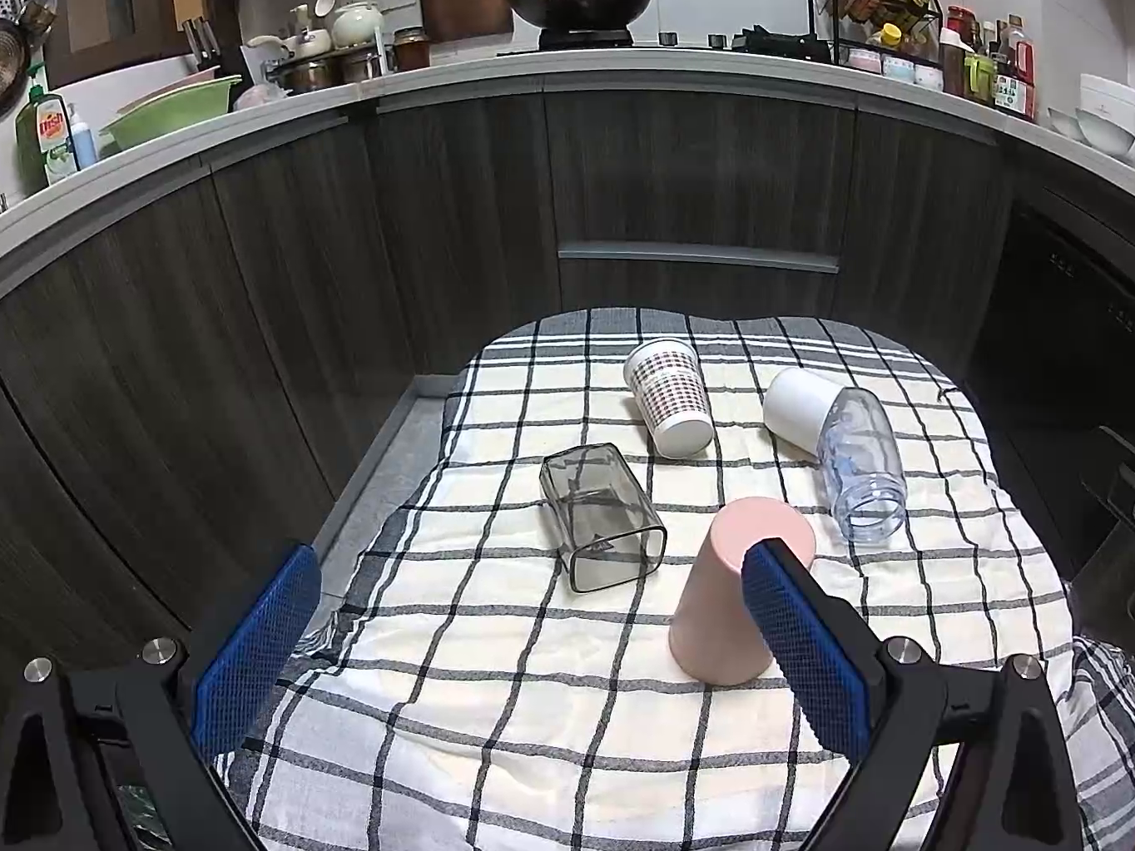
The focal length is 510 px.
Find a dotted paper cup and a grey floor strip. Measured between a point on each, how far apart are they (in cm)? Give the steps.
Dotted paper cup: at (669, 398), depth ≈ 42.4 cm
Grey floor strip: at (403, 449), depth ≈ 121.3 cm
Difference in the image plane ≈ 44.4 cm
Depth difference = 121.3 - 42.4 = 78.9 cm
Straight-line distance = √(difference in the image plane² + depth difference²) = √(44.4² + 78.9²) = 90.5 cm
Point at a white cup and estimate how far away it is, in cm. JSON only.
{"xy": [800, 407], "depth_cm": 40.0}
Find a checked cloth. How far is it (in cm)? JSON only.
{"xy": [537, 706], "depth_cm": 27.1}
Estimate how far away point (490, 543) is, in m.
0.38
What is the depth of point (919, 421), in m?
0.43
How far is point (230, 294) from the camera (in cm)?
64.8
